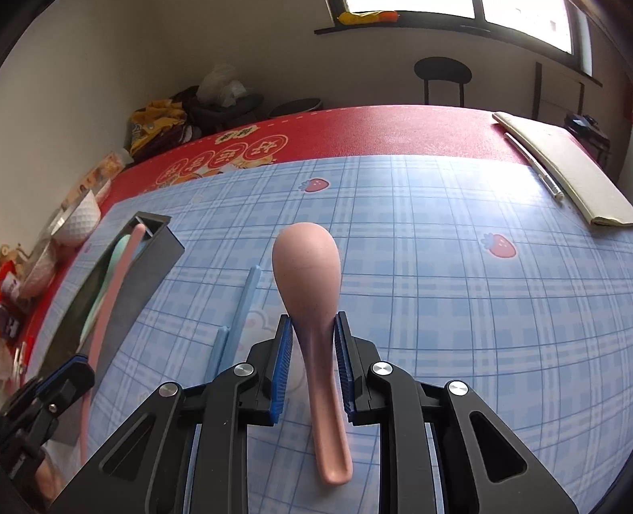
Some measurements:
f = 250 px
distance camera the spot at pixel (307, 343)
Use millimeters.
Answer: 115 millimeters
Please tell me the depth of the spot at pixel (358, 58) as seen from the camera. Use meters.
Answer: 0.80 meters
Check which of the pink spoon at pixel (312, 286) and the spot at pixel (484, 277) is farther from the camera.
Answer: The spot at pixel (484, 277)
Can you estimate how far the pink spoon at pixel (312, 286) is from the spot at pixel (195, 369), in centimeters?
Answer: 11 centimeters
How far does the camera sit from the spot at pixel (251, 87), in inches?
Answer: 38 inches
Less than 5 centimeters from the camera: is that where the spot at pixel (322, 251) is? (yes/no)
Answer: No
